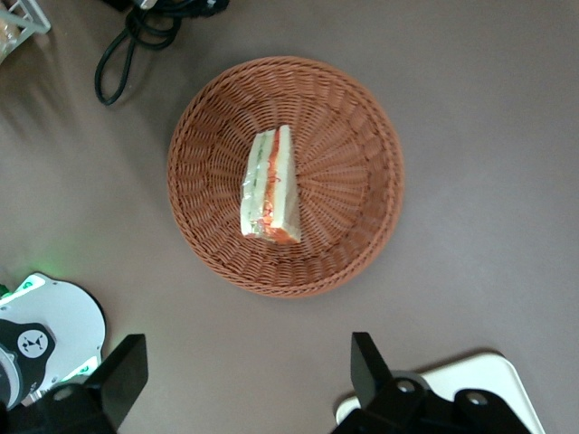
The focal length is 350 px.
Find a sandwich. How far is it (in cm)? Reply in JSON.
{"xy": [270, 185], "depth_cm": 39.2}
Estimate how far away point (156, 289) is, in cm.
55.4
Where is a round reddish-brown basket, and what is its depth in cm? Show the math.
Location: (348, 181)
Edges: (285, 57), (285, 297)
Span in the image = 297 - 57 = 240 px
Real span ≈ 29.4 cm
Distance from the camera = focal length * real span / span in the image = 350 * 29.4 / 240 = 42.9 cm
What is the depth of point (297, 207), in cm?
44.9
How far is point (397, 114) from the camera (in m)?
0.444
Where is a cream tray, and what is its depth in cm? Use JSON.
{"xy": [493, 371], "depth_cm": 48.7}
